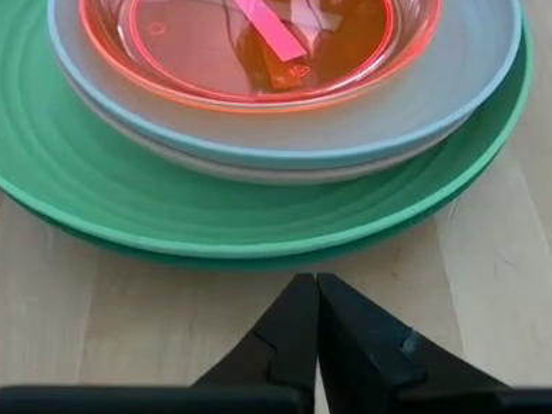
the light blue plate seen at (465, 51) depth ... 17.8 centimetres.
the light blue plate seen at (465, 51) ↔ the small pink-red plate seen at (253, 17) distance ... 9.0 centimetres.
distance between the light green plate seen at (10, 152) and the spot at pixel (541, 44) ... 27.4 centimetres.
